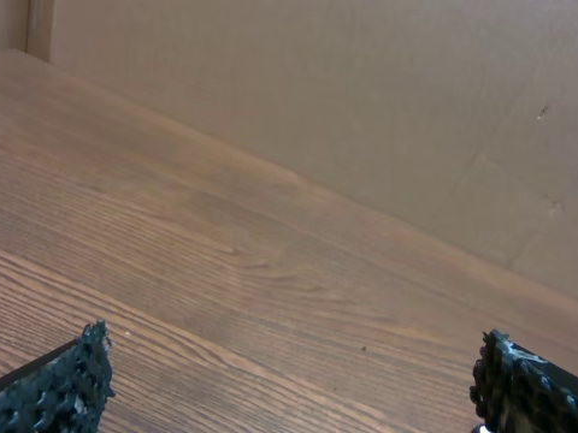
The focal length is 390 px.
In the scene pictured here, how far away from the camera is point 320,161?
1.998ft

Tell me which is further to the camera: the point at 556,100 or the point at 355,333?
the point at 556,100

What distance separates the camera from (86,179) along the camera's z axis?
0.414m

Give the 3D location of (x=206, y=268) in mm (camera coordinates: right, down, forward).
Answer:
(-77, 49, 367)

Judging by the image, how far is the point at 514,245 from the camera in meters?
0.607

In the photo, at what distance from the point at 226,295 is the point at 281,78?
1.149ft

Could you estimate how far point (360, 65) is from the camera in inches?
21.25

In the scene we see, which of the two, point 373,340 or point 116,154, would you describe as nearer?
point 373,340

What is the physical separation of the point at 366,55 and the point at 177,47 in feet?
0.906

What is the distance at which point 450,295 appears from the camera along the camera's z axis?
0.485 m

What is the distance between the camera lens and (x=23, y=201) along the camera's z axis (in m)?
0.355

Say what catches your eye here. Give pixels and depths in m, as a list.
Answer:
- plain brown cardboard wall (395, 98): 0.549 m

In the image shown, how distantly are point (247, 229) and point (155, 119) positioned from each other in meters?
0.275

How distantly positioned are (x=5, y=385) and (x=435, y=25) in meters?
0.568

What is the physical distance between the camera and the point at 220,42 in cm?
56.4

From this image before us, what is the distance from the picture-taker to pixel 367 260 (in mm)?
485

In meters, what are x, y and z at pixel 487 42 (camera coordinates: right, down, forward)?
(0.257, -0.226, 0.498)

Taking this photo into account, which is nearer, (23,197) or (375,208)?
(23,197)
